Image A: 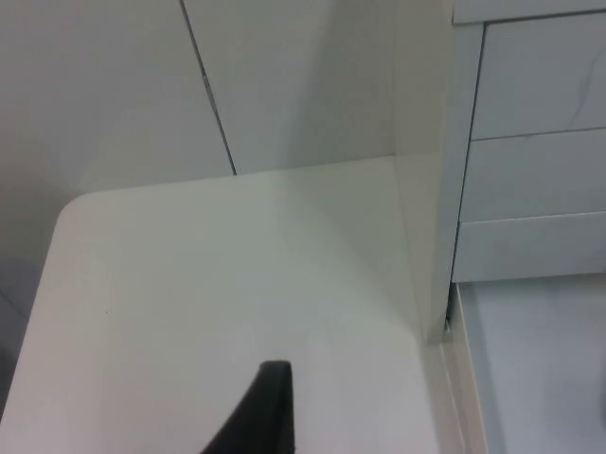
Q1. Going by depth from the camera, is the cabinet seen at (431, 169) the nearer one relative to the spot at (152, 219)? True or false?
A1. true

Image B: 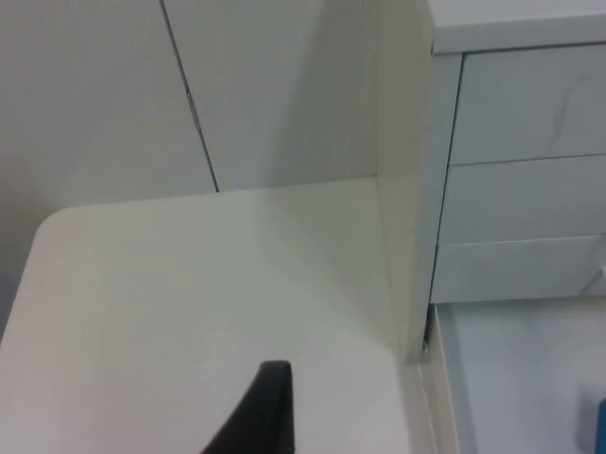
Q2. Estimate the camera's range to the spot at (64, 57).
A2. Close to 55.7 cm.

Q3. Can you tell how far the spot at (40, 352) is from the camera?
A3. Somewhere near 57.7 cm.

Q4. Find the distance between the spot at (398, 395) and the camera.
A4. 51.9 cm.

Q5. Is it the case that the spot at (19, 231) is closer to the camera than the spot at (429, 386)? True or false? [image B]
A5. false

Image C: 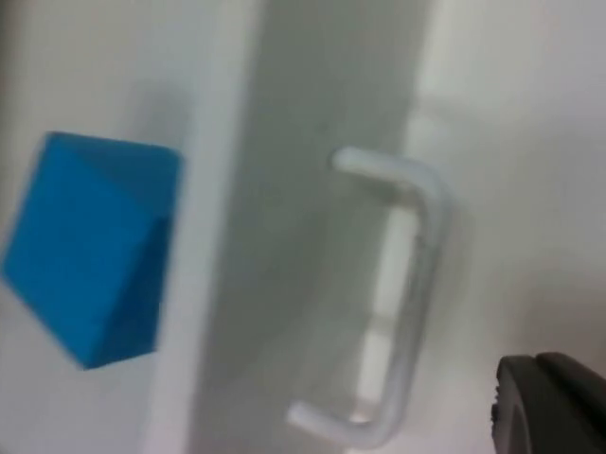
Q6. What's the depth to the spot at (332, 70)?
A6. I'd say 12.8 cm.

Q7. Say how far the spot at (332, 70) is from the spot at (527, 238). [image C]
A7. Straight line: 6.3 cm.

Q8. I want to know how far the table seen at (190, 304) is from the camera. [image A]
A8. Its depth is about 59.5 cm.

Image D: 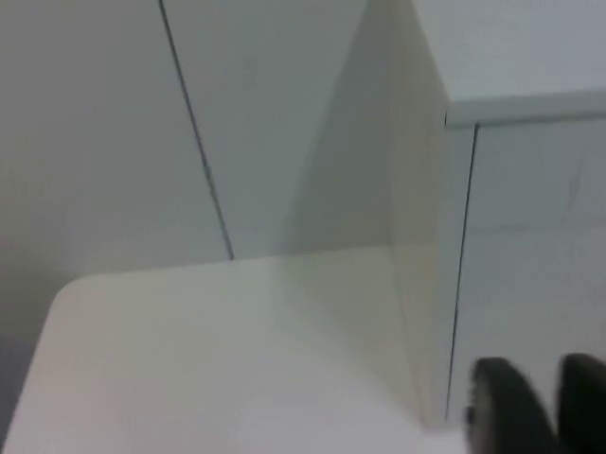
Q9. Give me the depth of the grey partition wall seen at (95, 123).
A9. 57.2 cm or so.

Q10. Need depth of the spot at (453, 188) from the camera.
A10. The spot at (453, 188) sits about 32.4 cm away.

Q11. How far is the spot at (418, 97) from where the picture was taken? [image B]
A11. 33.3 cm, roughly.

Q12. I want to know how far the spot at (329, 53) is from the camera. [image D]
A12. Its depth is about 53.5 cm.

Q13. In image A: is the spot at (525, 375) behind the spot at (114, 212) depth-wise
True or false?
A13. false

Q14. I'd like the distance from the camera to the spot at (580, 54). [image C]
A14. Somewhere near 13.8 cm.

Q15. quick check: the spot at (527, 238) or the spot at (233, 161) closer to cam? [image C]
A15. The spot at (233, 161), I think.

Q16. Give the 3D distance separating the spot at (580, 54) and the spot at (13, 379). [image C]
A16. approx 25.5 cm

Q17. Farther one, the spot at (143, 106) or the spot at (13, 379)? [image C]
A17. The spot at (13, 379) is further away.

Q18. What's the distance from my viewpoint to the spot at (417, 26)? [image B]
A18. It's 32.6 cm away.

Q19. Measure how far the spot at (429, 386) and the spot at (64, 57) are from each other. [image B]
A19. It's about 45.8 cm.

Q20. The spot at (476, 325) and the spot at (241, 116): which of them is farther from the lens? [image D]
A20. I'd go with the spot at (241, 116).

